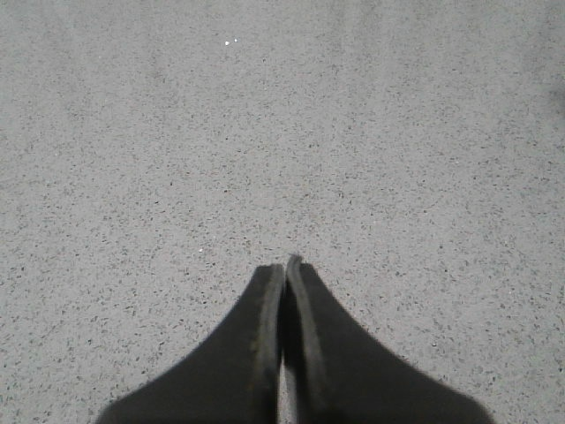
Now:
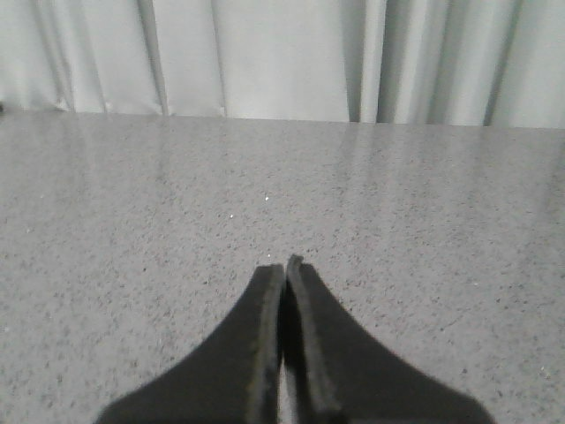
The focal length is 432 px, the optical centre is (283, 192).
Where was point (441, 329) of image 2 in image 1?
[425, 210]
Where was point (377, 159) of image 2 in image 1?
[370, 20]
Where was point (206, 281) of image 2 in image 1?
[226, 188]
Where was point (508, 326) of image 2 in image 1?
[481, 200]
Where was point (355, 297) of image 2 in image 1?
[354, 188]
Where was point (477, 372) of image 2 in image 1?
[451, 244]
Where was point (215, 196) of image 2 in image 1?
[216, 92]
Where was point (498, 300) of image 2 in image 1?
[475, 176]
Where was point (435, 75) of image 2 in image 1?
out of view
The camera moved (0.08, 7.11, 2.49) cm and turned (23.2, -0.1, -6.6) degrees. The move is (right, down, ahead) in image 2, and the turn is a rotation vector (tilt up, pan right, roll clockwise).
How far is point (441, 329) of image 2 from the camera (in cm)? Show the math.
In image 1: (425, 210)
Lens distortion: small
With the camera's turn undone = (425, 210) rotated by (-23.2, 0.1, 6.6) degrees = (428, 418)
Disparity in y = 418 - 329 = 89 px
Pixels from centre = 418 - 192 = 226 px
Depth = (focal length * move down - pixels from centre * move ahead) / disparity = (432 * 7.11 - 226 * 2.49) / 89 = (3071.52 - 562.74) / 89 = 2508.78 / 89 = 28.2 cm
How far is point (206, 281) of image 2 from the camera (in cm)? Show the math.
In image 1: (226, 188)
Lens distortion: small
With the camera's turn undone = (226, 188) rotated by (-23.2, 0.1, 6.6) degrees = (212, 365)
Disparity in y = 365 - 281 = 84 px
Pixels from centre = 365 - 192 = 173 px
Depth = (focal length * move down - pixels from centre * move ahead) / disparity = (432 * 7.11 - 173 * 2.49) / 84 = (3071.52 - 430.77) / 84 = 2640.75 / 84 = 31.4 cm
